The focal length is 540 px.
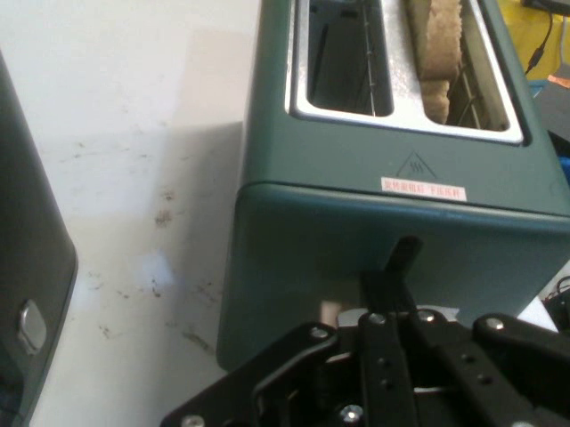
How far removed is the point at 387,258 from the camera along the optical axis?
0.657 feet

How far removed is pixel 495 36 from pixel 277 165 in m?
0.142

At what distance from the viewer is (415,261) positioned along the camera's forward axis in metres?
0.201

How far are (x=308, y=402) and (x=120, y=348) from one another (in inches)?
7.63

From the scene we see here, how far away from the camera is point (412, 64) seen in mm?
235

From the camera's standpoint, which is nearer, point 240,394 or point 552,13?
point 240,394

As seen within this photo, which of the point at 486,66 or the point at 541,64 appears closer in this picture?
the point at 486,66

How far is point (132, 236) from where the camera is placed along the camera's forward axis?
0.346m

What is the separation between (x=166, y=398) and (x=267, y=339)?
0.073 m

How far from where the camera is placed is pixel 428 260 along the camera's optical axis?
201 millimetres

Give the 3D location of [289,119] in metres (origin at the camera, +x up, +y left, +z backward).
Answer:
(0.035, -0.001, -0.201)

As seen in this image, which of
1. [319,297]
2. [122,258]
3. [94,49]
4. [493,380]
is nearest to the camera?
[493,380]

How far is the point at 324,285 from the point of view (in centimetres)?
21.5

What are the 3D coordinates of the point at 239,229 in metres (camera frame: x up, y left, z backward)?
(-0.006, 0.017, -0.194)

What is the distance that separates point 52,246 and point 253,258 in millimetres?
130

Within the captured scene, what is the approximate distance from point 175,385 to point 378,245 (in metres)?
0.156

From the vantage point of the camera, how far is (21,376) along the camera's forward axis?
0.806 feet

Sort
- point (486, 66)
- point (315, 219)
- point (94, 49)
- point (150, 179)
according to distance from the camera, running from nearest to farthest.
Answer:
point (315, 219), point (486, 66), point (150, 179), point (94, 49)

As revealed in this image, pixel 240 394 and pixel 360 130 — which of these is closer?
pixel 240 394

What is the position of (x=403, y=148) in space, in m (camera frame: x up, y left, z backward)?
(0.024, -0.044, -0.200)

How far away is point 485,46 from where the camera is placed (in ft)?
0.822

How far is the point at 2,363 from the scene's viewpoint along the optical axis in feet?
0.752

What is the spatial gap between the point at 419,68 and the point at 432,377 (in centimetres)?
14.5
